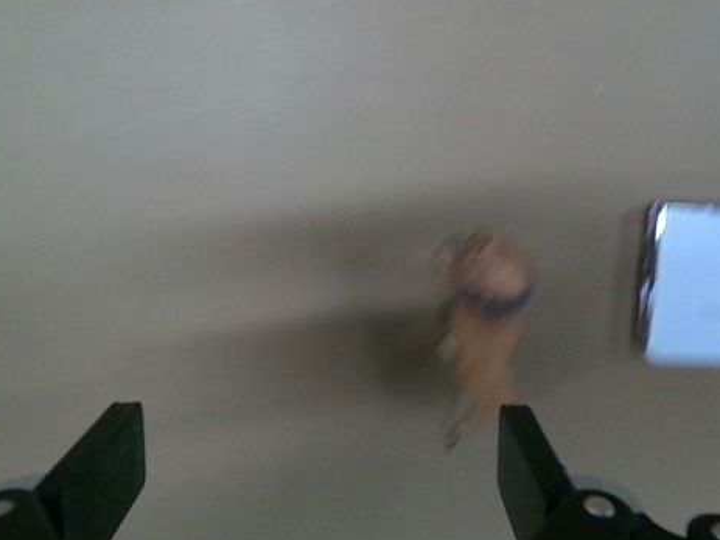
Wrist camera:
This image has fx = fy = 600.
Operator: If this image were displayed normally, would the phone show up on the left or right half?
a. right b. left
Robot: a
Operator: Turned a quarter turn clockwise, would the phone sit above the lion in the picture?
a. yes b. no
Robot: b
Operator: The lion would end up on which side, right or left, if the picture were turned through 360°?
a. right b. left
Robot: a
